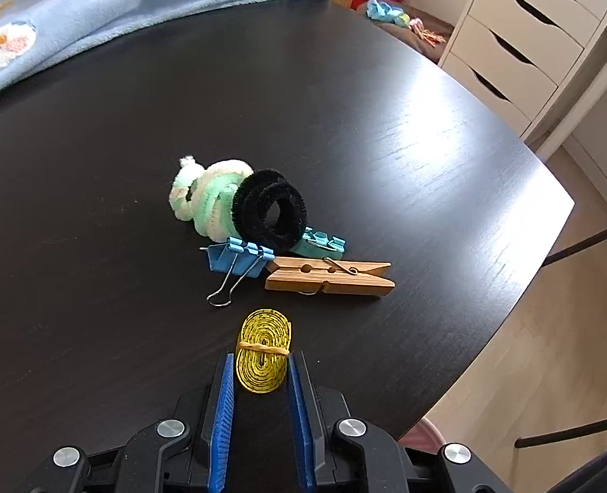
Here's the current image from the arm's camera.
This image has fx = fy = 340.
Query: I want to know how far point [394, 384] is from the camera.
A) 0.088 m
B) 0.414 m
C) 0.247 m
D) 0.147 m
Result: D
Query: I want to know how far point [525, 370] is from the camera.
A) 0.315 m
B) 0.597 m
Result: B
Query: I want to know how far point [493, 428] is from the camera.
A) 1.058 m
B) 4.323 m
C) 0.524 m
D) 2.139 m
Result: C
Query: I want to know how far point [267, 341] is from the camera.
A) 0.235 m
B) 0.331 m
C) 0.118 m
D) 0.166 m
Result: C
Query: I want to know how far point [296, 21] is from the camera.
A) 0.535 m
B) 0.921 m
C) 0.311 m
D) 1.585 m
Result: C
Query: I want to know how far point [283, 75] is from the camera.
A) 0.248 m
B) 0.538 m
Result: A
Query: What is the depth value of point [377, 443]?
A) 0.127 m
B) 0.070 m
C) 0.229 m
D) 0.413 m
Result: B
